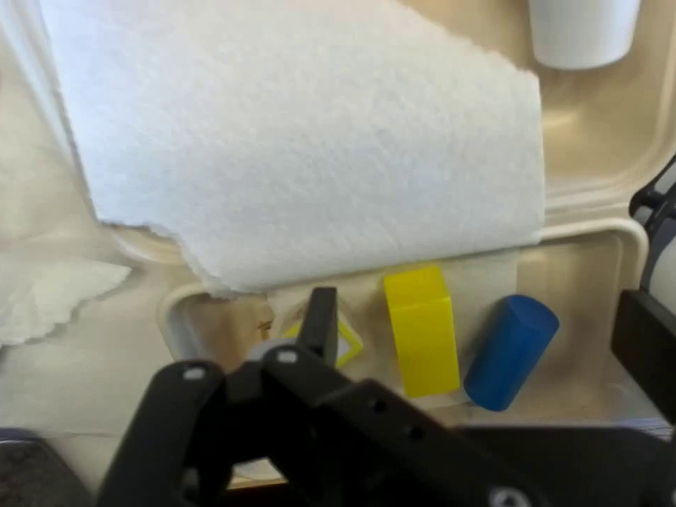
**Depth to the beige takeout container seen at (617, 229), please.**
Approx. 8.7 inches.

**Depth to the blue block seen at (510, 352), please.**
Approx. 10.1 inches.

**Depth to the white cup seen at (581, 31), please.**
Approx. 7.2 inches.

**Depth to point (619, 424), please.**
Approx. 12.0 inches.

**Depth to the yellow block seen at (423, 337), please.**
Approx. 9.7 inches.

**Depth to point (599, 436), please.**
Approx. 3.6 inches.

